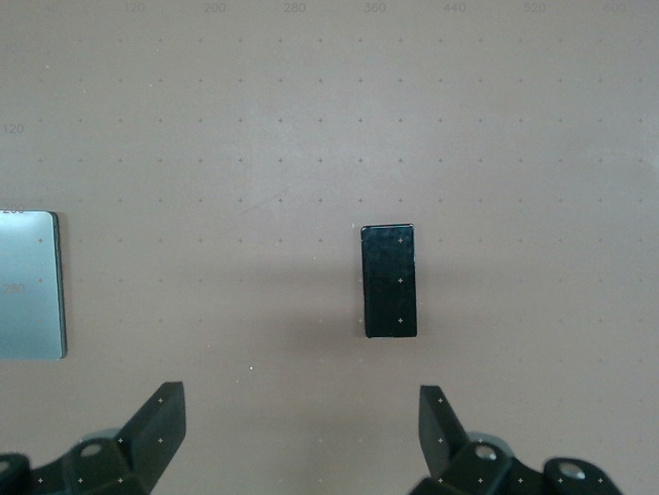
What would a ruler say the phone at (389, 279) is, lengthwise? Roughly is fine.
It's 6 inches long.
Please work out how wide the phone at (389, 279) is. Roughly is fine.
Somewhere near 3 inches.
